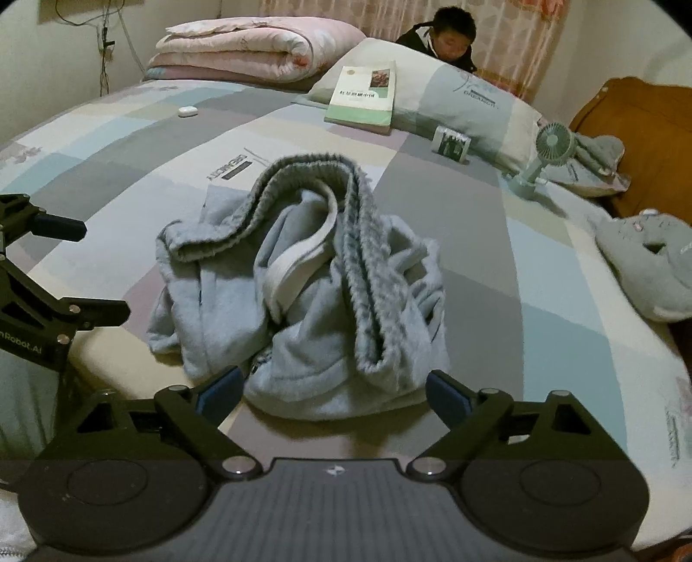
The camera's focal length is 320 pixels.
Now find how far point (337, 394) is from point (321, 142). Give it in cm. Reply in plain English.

My estimate is 55.1 cm.

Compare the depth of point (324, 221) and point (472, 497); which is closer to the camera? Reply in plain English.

That's point (472, 497).

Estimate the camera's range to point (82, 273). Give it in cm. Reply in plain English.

Estimated at 28.7 cm.

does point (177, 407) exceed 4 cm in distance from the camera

yes

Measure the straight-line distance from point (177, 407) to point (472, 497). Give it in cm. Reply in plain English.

I'd say 7.4 cm.

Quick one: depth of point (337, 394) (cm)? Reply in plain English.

About 22.0 cm.

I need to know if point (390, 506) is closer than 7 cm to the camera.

yes

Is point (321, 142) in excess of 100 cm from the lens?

no

